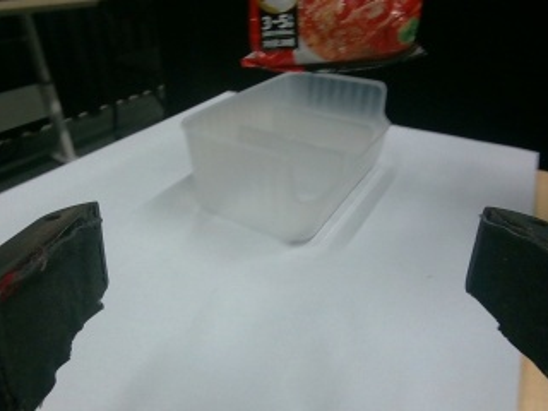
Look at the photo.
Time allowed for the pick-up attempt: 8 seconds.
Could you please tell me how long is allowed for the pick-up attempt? The pick-up attempt is allowed 8 seconds.
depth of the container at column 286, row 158 about 28.6 cm
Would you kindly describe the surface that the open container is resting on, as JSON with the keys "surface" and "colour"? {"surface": "flat tabletop", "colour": "white"}
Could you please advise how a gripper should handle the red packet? Please grip it gently and avoid squeezing hard, so the packet doesn't tear and its contents aren't crushed.
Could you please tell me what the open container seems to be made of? It seems to be made of translucent plastic.
